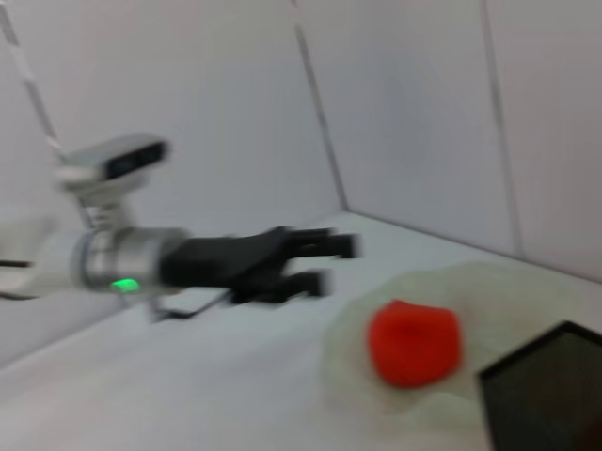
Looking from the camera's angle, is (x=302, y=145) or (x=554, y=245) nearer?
(x=554, y=245)

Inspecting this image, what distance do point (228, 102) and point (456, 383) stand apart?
0.563 m

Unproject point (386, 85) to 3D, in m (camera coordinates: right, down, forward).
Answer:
(0.106, -0.191, 0.767)

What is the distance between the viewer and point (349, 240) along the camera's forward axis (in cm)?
48.8

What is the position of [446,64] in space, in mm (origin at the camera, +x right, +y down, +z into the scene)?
(157, -185, 650)

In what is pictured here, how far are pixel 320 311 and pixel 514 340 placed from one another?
9.54 inches

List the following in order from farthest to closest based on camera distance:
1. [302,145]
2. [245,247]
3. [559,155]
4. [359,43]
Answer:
[302,145]
[359,43]
[559,155]
[245,247]

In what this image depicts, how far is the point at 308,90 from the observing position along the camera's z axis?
93.1cm

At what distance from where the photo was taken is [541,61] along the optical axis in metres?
0.536

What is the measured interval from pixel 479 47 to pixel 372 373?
0.352m

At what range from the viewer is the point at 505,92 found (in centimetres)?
58.8

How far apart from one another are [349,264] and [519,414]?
499 mm

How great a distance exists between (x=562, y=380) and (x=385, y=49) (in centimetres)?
52.0

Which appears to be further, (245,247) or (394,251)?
(394,251)

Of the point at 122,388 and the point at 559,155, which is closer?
the point at 559,155

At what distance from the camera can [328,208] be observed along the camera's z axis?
3.282ft

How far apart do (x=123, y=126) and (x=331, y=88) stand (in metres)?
0.320

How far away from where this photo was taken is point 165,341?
0.729 meters

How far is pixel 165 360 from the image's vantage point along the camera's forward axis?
683mm

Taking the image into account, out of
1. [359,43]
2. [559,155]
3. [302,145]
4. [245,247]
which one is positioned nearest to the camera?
[245,247]

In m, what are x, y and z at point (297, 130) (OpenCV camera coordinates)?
(-0.016, -0.160, 0.938)

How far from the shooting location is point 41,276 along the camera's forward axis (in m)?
0.475

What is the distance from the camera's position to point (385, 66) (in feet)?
2.473
